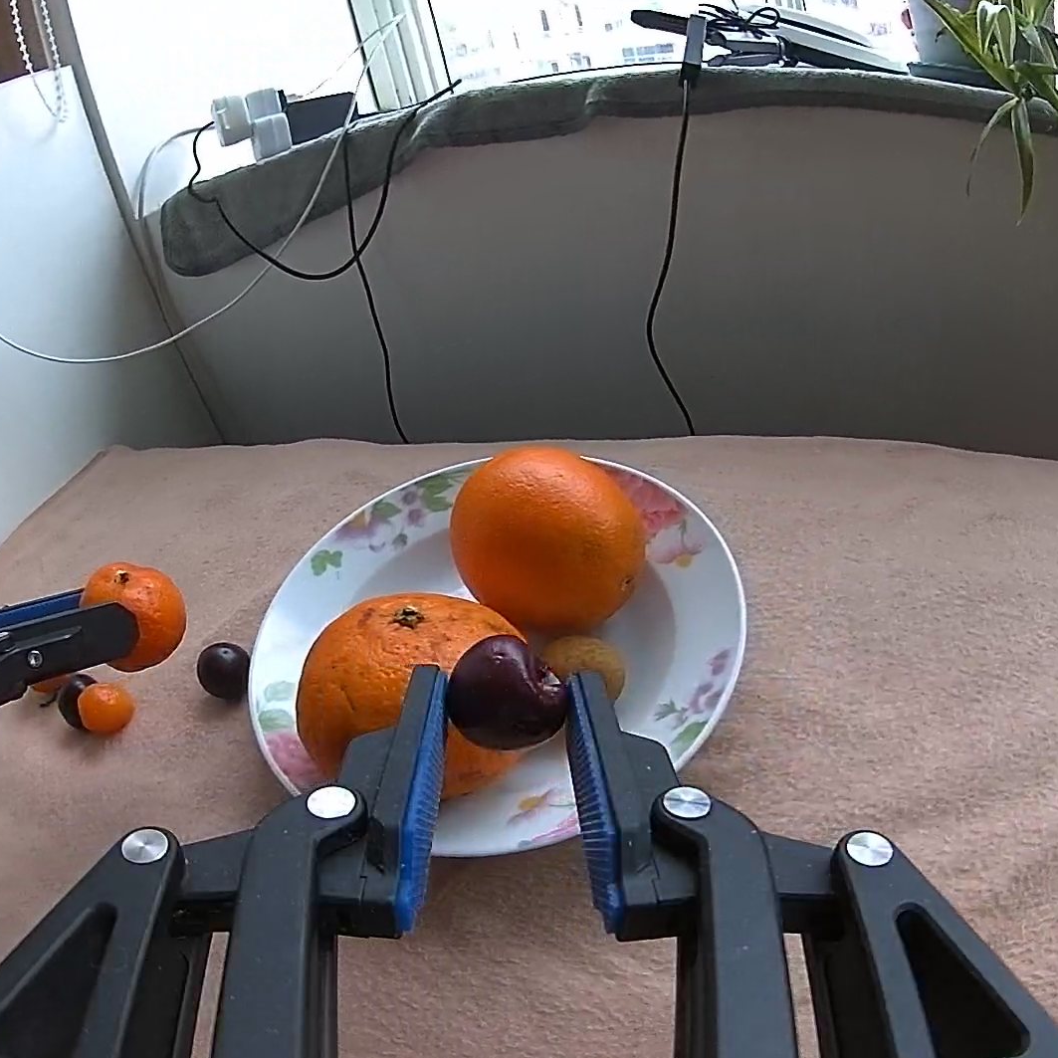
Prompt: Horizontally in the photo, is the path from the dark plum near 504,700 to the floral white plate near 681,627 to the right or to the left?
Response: right

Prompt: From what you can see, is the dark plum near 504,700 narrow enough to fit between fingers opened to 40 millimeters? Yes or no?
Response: yes

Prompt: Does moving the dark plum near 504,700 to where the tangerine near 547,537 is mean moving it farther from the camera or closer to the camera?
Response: farther

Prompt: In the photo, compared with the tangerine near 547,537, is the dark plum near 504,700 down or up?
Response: down

